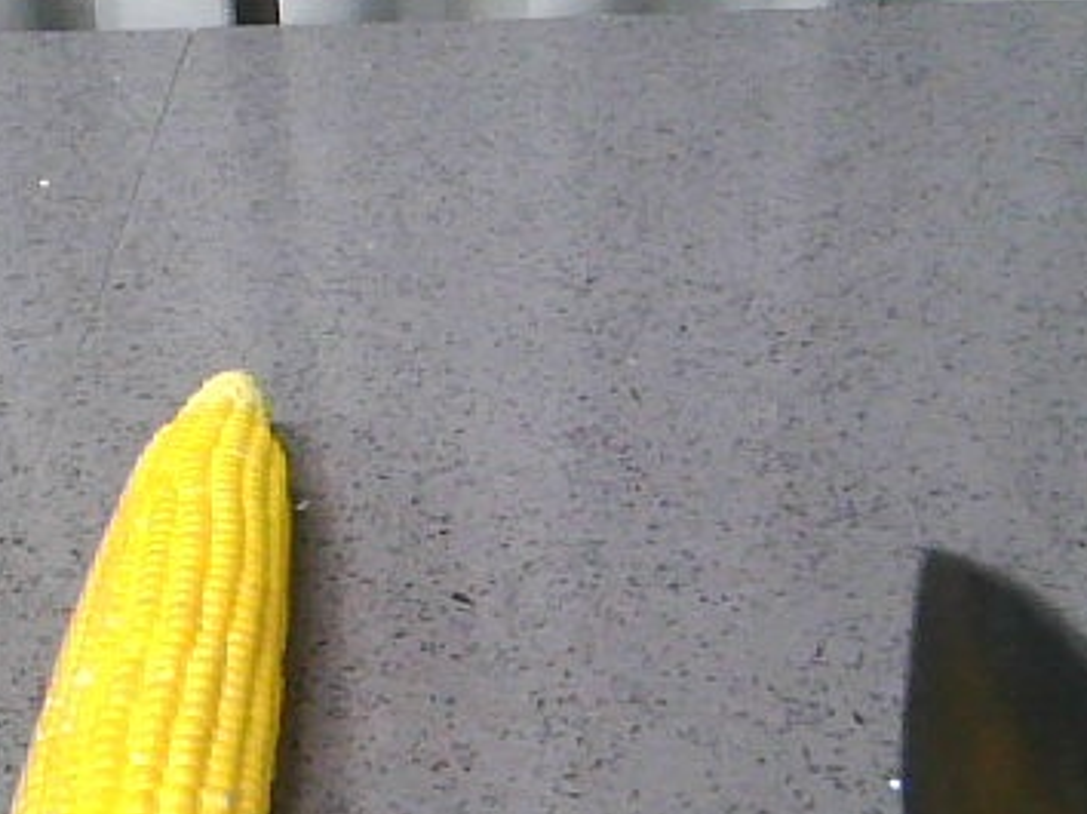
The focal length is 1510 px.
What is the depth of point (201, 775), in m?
0.296
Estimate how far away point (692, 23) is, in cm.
66.8
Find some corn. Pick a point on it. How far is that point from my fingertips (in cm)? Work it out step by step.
Where the fingertips would meet: pixel (449, 727), depth ≈ 11.7 cm
Corn: pixel (167, 689), depth ≈ 30.9 cm
Forward = object depth - fingertip depth = 30.9 - 11.7 = 19.2 cm
Right of the fingertips ≈ -5.3 cm
Down from the fingertips ≈ 4.5 cm
Distance = sqrt(forward^2 + right^2 + down^2) = sqrt(19.2^2 + (-5.3)^2 + 4.5^2) = 20.4 cm
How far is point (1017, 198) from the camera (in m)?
0.536
